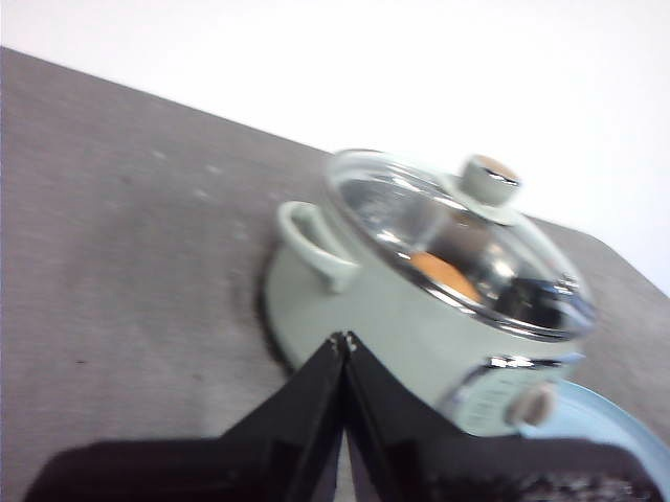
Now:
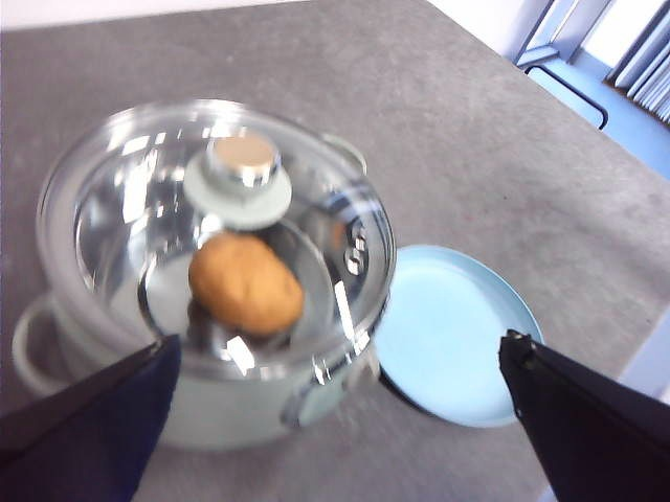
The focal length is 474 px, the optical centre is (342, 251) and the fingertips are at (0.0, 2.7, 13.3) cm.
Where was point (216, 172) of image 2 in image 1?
[474, 164]
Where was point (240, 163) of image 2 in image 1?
[494, 166]
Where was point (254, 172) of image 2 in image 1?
[503, 175]
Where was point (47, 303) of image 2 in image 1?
[307, 209]
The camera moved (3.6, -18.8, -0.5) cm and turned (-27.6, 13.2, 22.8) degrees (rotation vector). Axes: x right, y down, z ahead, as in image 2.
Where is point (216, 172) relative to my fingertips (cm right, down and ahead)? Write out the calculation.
Match in image 1: (474, 164)
Lens distortion: small
Without the rotation = (474, 164) rotated by (27.6, -13.2, -22.8) degrees = (275, -143)
Shift in y = -143 - 172 = -315 px
Pixels from centre = -143 - 251 = -394 px
Depth = (focal length * move down - pixels from centre * move ahead) / shift = (474 * (-18.8) - (-394) * (-0.5)) / (-315) = (-8911.2 - 197) / (-315) = -9108.2 / (-315) = 28.9 cm
Right of the camera = (x - centre x) * depth / focal length = (216 - 342) * 28.9 / 474 = -7.7 cm
Down from the camera = (y - centre y) * depth / focal length = (172 - 251) * 28.9 / 474 = -4.8 cm
Offset = (right, down, depth) - fingertips = (-7.7, -4.8, 28.9) - (0.0, 2.7, 13.3) = (-7.7, -7.5, 15.6) cm
Between the fingers? no
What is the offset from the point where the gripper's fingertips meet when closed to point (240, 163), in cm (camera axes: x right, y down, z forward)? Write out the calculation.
Match in image 1: (494, 166)
Lens distortion: small
Without the rotation = (494, 166) rotated by (27.6, -13.2, -22.8) degrees = (298, -147)
Shift in y = -147 - 163 = -310 px
Pixels from centre = -147 - 251 = -398 px
Depth = (focal length * move down - pixels from centre * move ahead) / shift = (474 * (-18.8) - (-398) * (-0.5)) / (-310) = (-8911.2 - 199) / (-310) = -9110.2 / (-310) = 29.4 cm
Right of the camera = (x - centre x) * depth / focal length = (240 - 342) * 29.4 / 474 = -6.3 cm
Down from the camera = (y - centre y) * depth / focal length = (163 - 251) * 29.4 / 474 = -5.5 cm
Offset = (right, down, depth) - fingertips = (-6.3, -5.5, 29.4) - (0.0, 2.7, 13.3) = (-6.3, -8.2, 16.1) cm
Between the fingers? no
